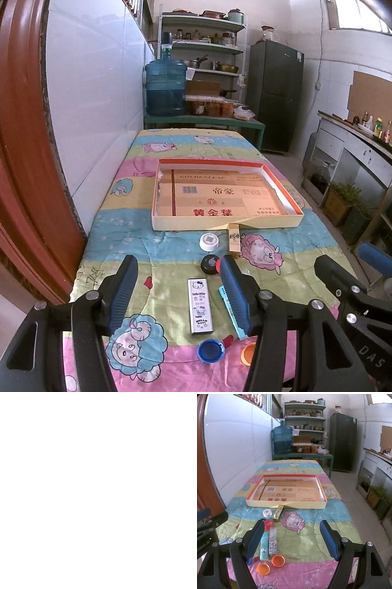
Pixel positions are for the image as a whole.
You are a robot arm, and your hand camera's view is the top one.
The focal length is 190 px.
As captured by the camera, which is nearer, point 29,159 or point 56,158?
point 29,159

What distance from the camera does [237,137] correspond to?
82.2 centimetres

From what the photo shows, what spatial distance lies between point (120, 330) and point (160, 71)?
1.20 meters

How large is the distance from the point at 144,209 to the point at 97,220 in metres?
0.10

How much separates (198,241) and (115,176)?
0.977 ft

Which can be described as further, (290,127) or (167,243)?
(290,127)

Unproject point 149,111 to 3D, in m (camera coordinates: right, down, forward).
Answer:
(-0.287, -0.550, 1.080)

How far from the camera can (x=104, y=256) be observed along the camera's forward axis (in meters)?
0.25

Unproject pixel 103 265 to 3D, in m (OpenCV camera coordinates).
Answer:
(-0.135, 0.102, 0.234)

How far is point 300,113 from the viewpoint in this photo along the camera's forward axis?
2000mm

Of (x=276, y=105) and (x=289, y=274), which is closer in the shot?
(x=289, y=274)

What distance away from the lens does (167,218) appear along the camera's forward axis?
29.1 centimetres

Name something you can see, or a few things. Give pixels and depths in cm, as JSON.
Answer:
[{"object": "shallow cardboard tray", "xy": [287, 222], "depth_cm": 33.3}, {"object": "worktop", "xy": [134, 217], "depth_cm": 32.7}]

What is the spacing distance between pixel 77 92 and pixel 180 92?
96.3cm

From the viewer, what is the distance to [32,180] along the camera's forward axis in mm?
150

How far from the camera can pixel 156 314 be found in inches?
7.42

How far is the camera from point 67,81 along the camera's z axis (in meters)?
0.18

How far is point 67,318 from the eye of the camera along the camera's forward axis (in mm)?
54
